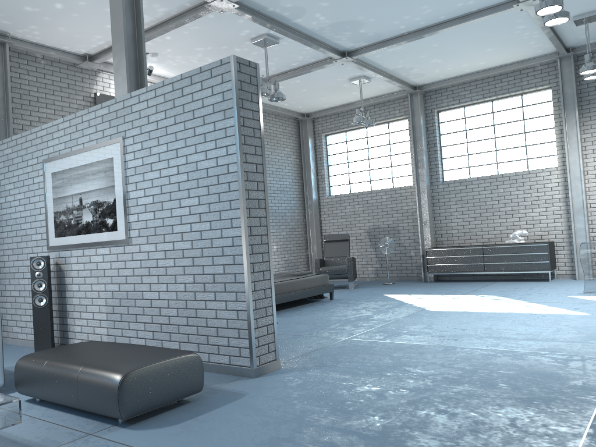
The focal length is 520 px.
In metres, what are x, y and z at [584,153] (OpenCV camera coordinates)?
(5.01, -1.22, 9.02)

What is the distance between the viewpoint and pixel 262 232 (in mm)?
4137

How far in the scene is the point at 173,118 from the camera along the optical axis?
4447mm

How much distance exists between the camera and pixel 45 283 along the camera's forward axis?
530 centimetres

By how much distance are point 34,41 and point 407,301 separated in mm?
6421

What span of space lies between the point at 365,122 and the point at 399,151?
1782mm

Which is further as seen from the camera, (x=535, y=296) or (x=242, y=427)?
(x=535, y=296)

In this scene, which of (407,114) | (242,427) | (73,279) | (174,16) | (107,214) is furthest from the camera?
(407,114)

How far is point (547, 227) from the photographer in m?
9.39

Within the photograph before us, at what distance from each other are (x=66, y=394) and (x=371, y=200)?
8.96m

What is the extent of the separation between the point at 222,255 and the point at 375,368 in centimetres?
148

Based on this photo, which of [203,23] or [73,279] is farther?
[203,23]

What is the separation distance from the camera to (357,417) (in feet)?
9.63

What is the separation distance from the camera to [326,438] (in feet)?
8.70

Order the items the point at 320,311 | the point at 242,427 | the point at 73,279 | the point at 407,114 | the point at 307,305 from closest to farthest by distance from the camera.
the point at 242,427 → the point at 73,279 → the point at 320,311 → the point at 307,305 → the point at 407,114

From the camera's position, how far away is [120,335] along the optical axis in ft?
16.2

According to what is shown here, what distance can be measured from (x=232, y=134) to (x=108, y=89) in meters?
5.14

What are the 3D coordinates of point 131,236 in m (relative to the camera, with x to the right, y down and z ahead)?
(-1.55, 0.12, 4.82)

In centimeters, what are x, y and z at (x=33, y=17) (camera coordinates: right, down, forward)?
(-328, -255, 640)

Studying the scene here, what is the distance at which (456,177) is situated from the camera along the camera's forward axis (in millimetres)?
10584

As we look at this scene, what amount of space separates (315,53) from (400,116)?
341 cm

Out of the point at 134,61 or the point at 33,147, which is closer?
the point at 134,61

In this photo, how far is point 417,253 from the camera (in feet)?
35.7
